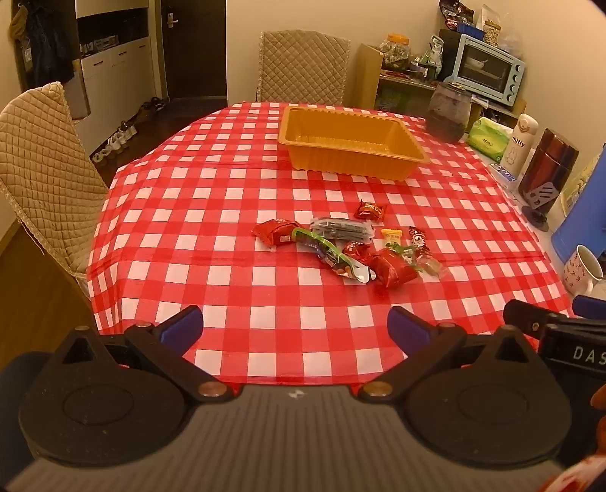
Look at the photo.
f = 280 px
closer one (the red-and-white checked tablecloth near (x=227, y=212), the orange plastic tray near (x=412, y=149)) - the red-and-white checked tablecloth
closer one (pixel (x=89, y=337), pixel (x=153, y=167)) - pixel (x=89, y=337)
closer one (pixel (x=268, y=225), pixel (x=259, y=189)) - pixel (x=268, y=225)
